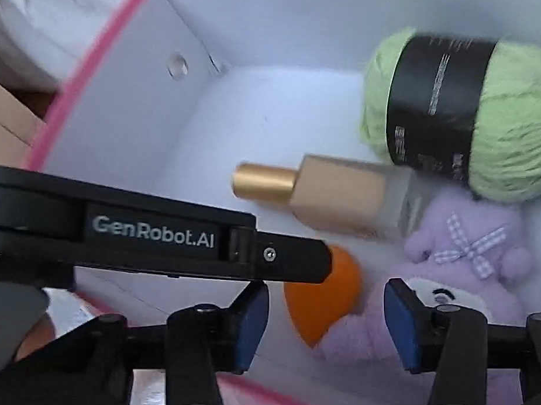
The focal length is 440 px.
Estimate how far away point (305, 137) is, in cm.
29.3
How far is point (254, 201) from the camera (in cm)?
26.7
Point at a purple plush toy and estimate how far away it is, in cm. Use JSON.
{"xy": [470, 255], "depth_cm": 19.2}
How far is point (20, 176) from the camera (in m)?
0.083
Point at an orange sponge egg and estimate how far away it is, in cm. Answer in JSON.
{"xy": [330, 302], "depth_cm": 21.5}
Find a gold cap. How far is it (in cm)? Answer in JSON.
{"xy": [265, 183], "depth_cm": 25.5}
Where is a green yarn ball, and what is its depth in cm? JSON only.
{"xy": [523, 121], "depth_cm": 17.5}
